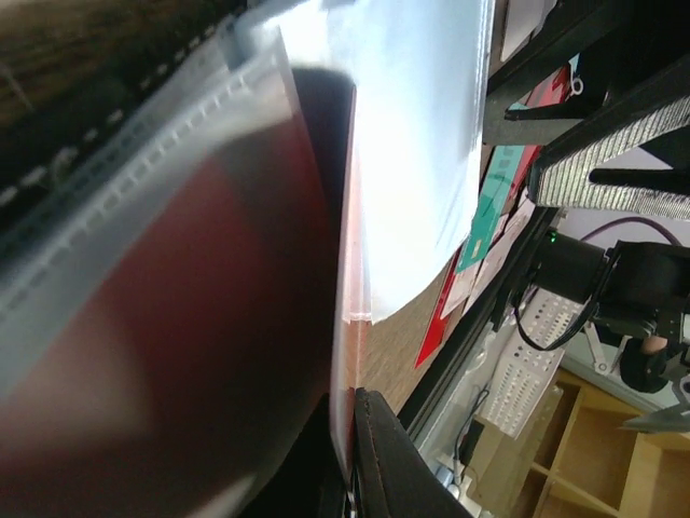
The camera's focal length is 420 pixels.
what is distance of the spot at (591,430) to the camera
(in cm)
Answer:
Close to 334.2 cm.
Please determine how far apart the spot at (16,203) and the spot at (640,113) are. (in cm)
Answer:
12.6 cm
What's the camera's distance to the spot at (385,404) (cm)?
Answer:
The depth is 8.3 cm.
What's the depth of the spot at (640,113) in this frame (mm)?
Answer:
104 mm, roughly.
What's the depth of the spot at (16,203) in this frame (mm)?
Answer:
I'd say 43 mm.
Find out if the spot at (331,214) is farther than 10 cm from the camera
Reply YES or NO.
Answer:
NO.
